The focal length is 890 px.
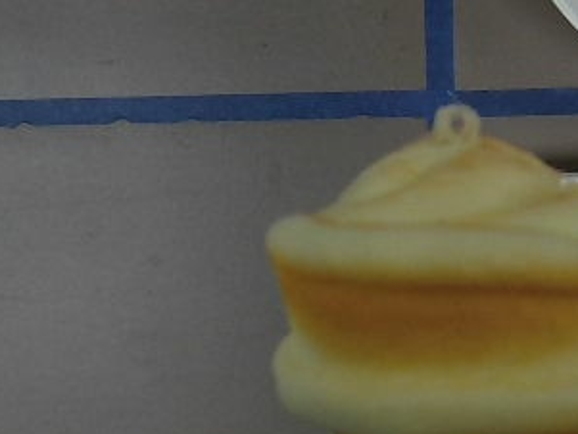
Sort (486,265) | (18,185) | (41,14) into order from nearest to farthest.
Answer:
(486,265) < (41,14) < (18,185)

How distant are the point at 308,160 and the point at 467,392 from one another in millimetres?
237

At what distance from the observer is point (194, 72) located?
0.324 metres

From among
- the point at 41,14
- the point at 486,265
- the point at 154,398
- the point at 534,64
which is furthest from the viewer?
the point at 154,398

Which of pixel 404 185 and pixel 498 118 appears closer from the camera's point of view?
pixel 404 185

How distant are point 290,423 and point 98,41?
17.0cm

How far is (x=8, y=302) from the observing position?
1.224 feet

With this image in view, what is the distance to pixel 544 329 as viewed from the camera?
0.096 m

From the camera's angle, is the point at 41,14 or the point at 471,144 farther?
the point at 41,14

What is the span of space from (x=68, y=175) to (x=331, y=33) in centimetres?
11.3

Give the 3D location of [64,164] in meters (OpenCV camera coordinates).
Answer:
(-0.082, -0.020, 0.346)

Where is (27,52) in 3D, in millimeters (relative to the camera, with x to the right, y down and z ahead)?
(-91, -58, 331)

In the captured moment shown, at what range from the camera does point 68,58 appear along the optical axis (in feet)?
1.081

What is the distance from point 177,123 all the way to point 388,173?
0.230m

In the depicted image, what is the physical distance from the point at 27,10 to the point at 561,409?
275 millimetres

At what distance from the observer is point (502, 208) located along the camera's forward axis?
10.3cm

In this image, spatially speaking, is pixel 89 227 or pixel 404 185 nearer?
pixel 404 185

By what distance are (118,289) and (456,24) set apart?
167 millimetres

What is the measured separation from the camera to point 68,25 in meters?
0.325

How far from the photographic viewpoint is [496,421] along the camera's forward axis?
9.6 centimetres

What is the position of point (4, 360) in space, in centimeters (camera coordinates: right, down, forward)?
(-11.3, 5.7, 38.4)

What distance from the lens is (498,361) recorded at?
0.096 metres

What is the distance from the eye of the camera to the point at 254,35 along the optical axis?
315 mm
